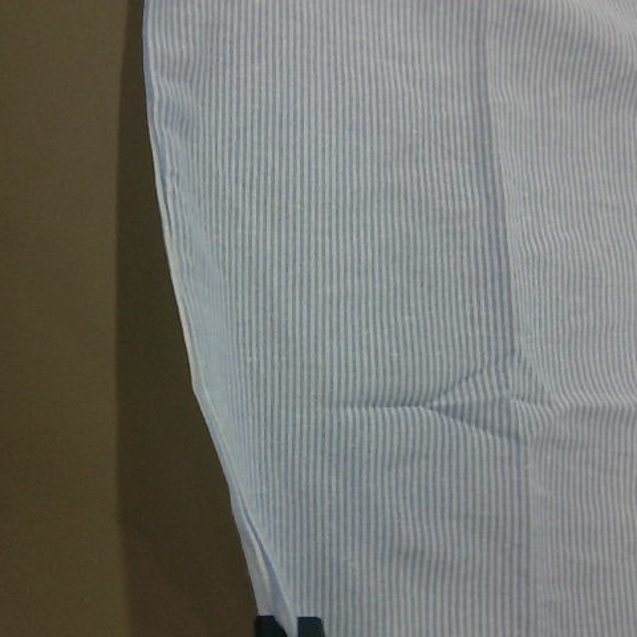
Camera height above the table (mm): 197
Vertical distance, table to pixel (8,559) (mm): 0
